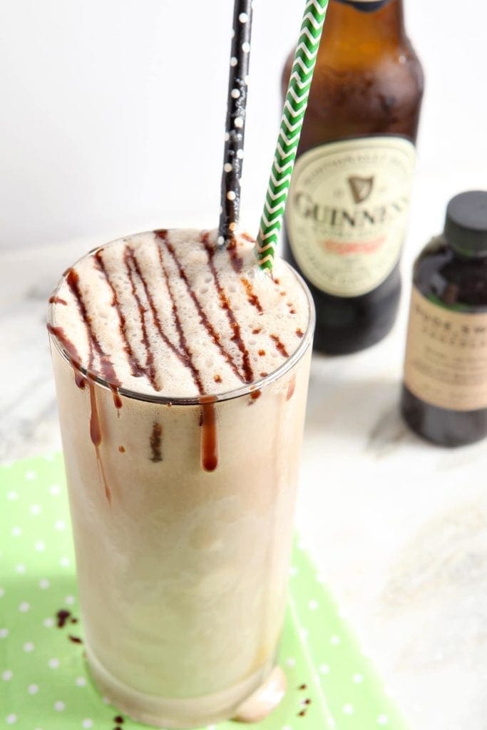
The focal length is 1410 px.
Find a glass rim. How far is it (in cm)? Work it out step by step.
Location: (203, 397)
Edges: (54, 344), (301, 356)
Size in pixels = sqrt((301 - 54)^2 + (356 - 344)^2) = 247 px
Actual size ≈ 7.2 cm
Distance = focal length * actual size / size in pixels = 1410 * 7.2 / 247 = 41.1 cm
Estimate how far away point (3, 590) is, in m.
0.549
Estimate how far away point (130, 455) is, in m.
0.420
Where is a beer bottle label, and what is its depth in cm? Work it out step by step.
Location: (350, 212)
Edges: (328, 292), (371, 137)
Size in pixels = sqrt((371 - 328)^2 + (292 - 137)^2) = 161 px
Actual size ≈ 7.3 cm
Distance = focal length * actual size / size in pixels = 1410 * 7.3 / 161 = 63.9 cm
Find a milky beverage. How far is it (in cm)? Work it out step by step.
Location: (183, 467)
Edges: (176, 234), (187, 726)
Size in pixels = sqrt((187 - 176)^2 + (726 - 234)^2) = 492 px
Actual size ≈ 15.4 cm
Distance = focal length * actual size / size in pixels = 1410 * 15.4 / 492 = 44.1 cm
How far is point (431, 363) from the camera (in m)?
0.611
